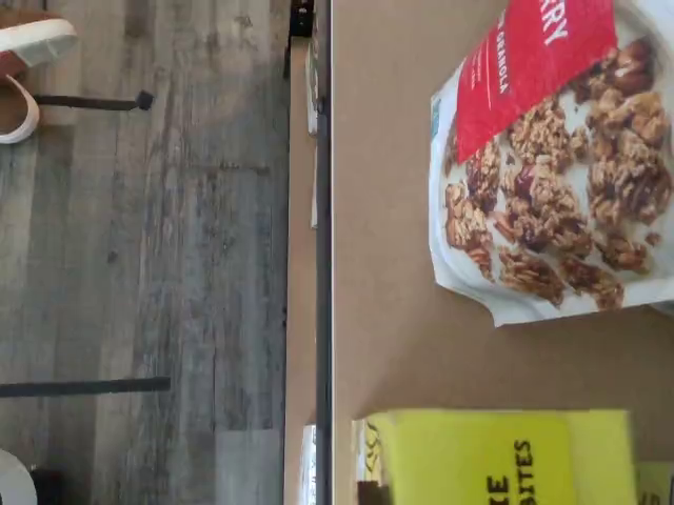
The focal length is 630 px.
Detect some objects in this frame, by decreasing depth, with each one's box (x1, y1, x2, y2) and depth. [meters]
- brown shoe: [0, 76, 40, 144], 1.003 m
- brown shoe: [0, 7, 77, 75], 0.889 m
- granola bag: [430, 0, 674, 326], 0.206 m

